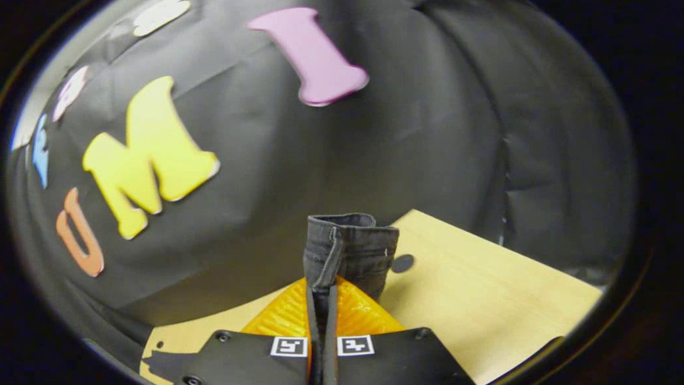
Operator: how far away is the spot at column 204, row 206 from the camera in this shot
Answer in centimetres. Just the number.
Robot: 35.4
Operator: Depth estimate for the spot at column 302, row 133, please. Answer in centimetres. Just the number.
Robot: 38.4
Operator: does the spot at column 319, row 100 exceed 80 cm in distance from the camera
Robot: no
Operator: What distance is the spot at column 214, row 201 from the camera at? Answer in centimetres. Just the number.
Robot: 35.8
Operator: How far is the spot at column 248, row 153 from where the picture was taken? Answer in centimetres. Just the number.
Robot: 35.7
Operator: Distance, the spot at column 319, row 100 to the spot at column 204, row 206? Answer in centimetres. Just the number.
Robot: 33.0
